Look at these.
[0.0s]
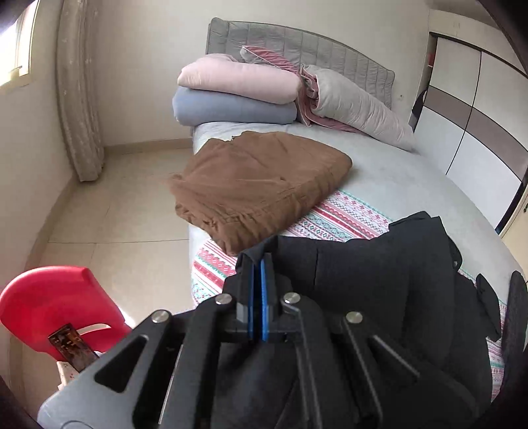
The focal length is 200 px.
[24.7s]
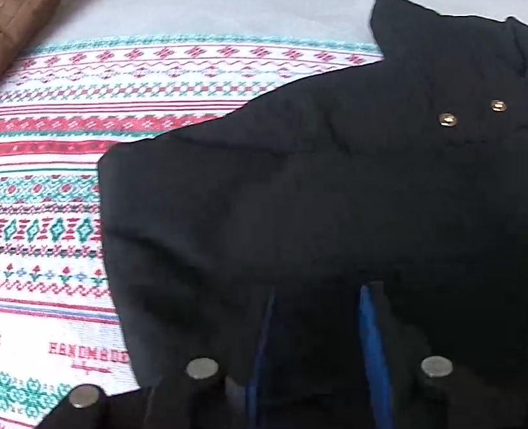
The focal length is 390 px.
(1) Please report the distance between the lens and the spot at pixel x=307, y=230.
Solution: 16.4 centimeters
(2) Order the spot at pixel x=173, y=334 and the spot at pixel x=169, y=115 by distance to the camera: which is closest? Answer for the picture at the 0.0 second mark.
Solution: the spot at pixel x=173, y=334
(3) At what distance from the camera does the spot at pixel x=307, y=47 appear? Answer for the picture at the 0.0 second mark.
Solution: 104.3 centimeters
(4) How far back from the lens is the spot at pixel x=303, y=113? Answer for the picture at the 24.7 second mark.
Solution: 21.4 centimeters
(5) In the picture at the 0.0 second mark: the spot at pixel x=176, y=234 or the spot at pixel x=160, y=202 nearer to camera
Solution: the spot at pixel x=176, y=234
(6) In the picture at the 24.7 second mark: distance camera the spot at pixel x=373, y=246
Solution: 16.1 centimeters
